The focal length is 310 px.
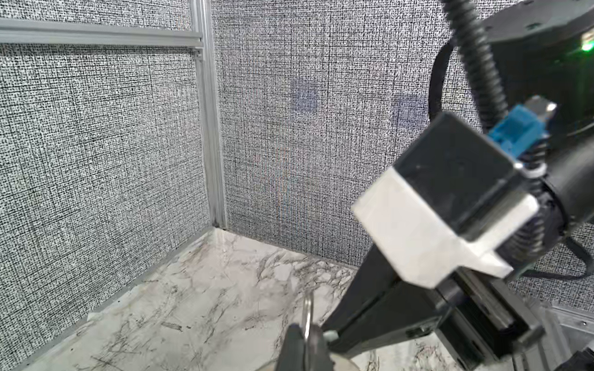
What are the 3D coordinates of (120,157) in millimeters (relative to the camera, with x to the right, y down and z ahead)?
(-363, -55, 632)

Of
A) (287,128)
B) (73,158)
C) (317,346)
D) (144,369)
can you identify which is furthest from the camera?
(287,128)

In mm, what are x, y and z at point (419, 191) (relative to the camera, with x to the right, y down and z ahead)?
(38, 1, 96)

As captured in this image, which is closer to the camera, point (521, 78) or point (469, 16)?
point (469, 16)

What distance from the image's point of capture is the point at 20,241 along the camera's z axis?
507mm

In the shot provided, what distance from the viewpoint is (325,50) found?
640 millimetres

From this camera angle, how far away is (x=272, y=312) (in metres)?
0.603

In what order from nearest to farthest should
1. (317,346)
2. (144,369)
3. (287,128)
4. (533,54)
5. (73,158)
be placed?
(317,346) < (533,54) < (144,369) < (73,158) < (287,128)

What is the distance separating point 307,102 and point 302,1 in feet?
0.653

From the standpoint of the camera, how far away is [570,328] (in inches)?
22.92

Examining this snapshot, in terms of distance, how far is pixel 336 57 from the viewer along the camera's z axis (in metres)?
0.636

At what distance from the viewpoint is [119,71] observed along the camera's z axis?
0.589 m

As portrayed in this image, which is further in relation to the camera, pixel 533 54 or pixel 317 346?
pixel 533 54

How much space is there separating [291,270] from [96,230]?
0.409 meters

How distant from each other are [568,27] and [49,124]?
0.649 m

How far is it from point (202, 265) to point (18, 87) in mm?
454

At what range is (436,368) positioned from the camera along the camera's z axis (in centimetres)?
50.4

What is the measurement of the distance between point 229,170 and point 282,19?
1.313 ft

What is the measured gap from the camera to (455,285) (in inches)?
5.87

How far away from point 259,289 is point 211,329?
4.88 inches

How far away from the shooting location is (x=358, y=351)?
0.551 ft

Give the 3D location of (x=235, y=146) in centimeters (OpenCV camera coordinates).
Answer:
(-16.6, -10.0, 82.9)

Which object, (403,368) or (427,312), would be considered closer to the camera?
(427,312)
